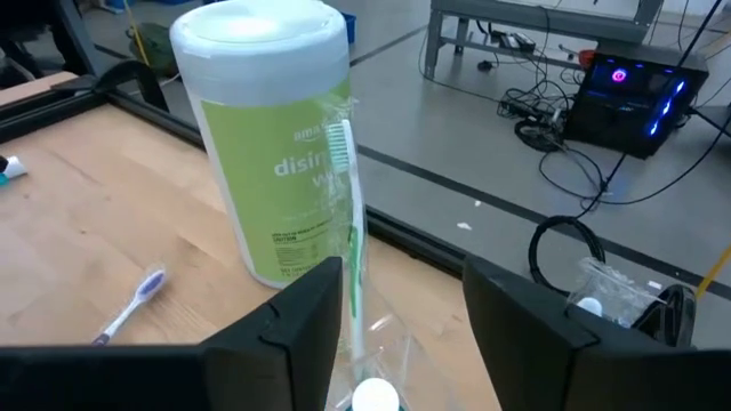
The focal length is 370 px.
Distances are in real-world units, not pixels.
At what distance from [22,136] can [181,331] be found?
0.440m

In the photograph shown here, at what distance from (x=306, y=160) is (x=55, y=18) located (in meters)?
2.567

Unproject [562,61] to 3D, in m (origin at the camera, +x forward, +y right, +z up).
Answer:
(2.252, 1.200, 0.901)

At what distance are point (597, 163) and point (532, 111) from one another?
518 mm

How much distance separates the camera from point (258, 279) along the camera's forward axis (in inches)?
12.94

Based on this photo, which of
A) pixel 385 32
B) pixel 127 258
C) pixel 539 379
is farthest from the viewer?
pixel 385 32

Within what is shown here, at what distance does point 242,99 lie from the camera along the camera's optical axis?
201 millimetres

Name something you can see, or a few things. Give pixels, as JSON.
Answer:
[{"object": "wrapped green-and-white toothbrush", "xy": [348, 217]}]

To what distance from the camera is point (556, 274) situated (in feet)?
4.456

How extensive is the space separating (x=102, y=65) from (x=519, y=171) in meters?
2.499

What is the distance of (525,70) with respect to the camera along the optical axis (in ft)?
9.094

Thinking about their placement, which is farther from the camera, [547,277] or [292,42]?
[547,277]

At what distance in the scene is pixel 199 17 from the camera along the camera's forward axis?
0.222 meters

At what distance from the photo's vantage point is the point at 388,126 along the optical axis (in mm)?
2191

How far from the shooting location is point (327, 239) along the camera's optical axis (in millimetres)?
292

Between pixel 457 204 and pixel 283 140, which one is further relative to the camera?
pixel 457 204

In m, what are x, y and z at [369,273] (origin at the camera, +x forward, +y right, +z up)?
(0.345, 0.002, -0.061)

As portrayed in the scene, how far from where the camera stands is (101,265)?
0.348m
